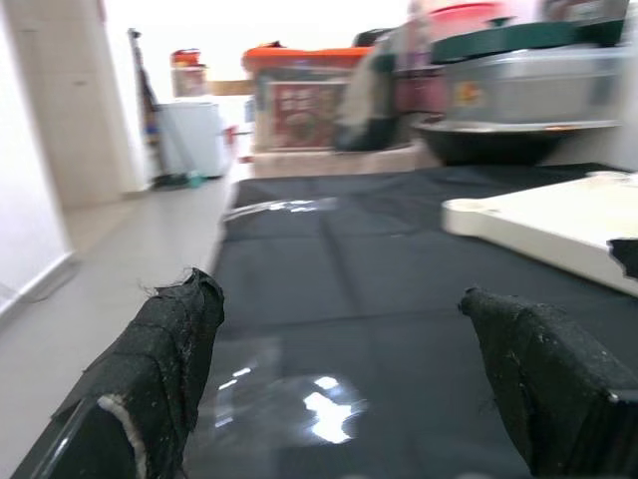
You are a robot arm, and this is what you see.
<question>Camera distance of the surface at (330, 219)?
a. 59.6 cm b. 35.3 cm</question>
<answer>a. 59.6 cm</answer>
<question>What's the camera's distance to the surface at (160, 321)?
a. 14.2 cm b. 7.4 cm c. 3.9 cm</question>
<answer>b. 7.4 cm</answer>
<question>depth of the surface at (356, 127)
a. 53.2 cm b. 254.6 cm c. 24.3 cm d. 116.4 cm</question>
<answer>d. 116.4 cm</answer>
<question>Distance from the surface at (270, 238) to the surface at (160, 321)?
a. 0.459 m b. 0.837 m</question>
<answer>a. 0.459 m</answer>
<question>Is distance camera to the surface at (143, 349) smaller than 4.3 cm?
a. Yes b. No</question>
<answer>b. No</answer>
